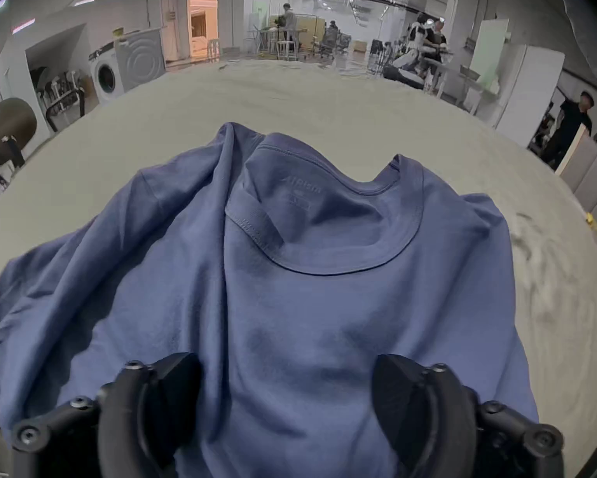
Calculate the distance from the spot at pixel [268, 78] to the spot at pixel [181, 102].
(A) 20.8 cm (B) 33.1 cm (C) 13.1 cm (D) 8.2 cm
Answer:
(A) 20.8 cm
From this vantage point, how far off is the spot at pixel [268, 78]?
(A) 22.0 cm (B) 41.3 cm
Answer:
(B) 41.3 cm
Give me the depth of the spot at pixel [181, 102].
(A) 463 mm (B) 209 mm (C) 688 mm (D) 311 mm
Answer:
(D) 311 mm
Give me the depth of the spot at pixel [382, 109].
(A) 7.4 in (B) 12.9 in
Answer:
(B) 12.9 in
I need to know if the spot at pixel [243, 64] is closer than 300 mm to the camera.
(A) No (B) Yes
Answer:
(A) No
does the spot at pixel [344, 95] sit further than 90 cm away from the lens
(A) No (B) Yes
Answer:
(A) No
